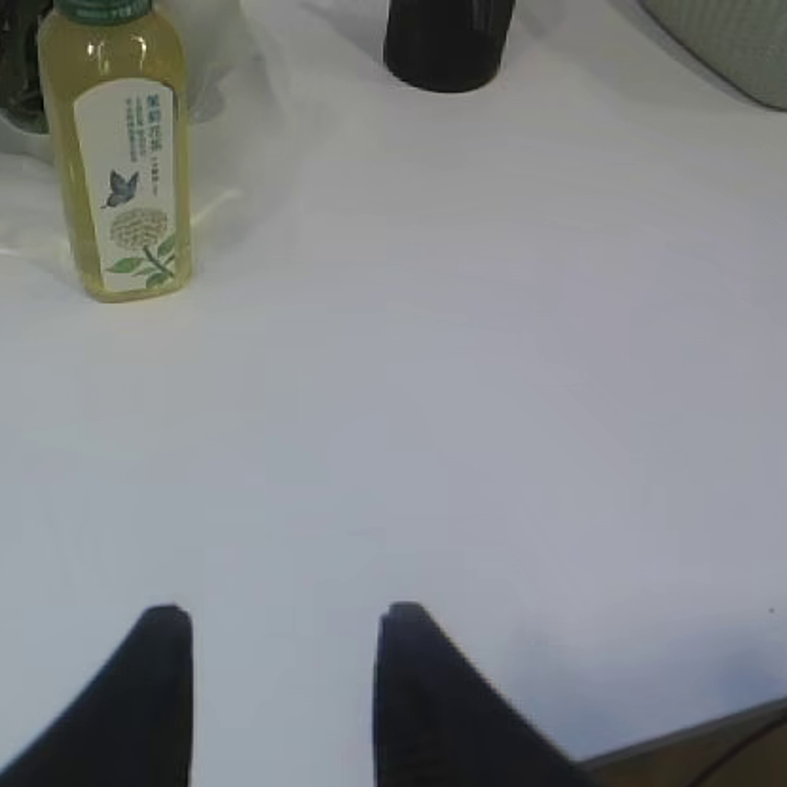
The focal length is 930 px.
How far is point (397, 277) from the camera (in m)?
0.512
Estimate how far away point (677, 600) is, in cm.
39.6
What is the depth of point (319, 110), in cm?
60.9
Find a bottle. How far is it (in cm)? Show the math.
Location: (116, 169)
Opposite edges: (56, 155), (188, 139)
Size in the image = sqrt((188 - 56)^2 + (155 - 139)^2) = 133 px
Actual size: about 6.0 cm
Distance = focal length * actual size / size in the image = 930 * 6.0 / 133 = 42.0 cm
